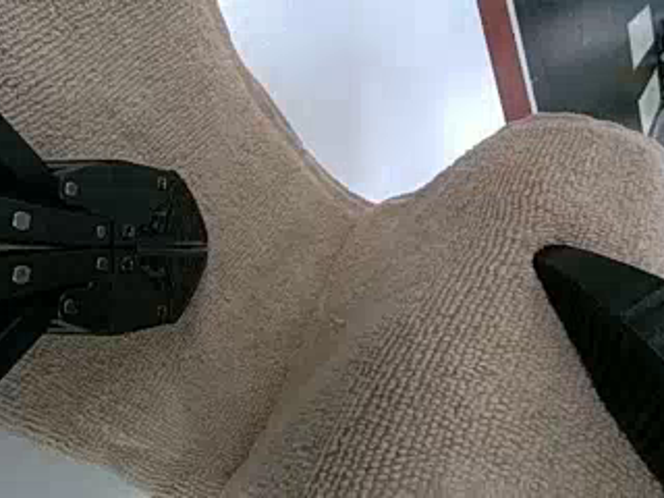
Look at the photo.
The camera depth at the spot at pixel (x=449, y=40) is 40.1 cm.
The estimated depth of the spot at pixel (x=46, y=34) from the camera is 15.7 cm.
The spot at pixel (x=38, y=231) sits 11.9 cm from the camera.
Between the spot at pixel (x=635, y=113) and the spot at pixel (x=559, y=92), the nearer to the camera turns out to be the spot at pixel (x=559, y=92).
Between the spot at pixel (x=567, y=84) and the spot at pixel (x=565, y=189), the one more in the foreground is the spot at pixel (x=565, y=189).
The actual distance between the spot at pixel (x=38, y=231) and the spot at pixel (x=559, y=92) is close to 370.7 cm.
The spot at pixel (x=565, y=189) lies at a distance from the spot at pixel (x=449, y=40) of about 31.8 cm.
In the real scene, the spot at pixel (x=46, y=34) and the spot at pixel (x=635, y=113) are separated by 649.3 cm, point to point.
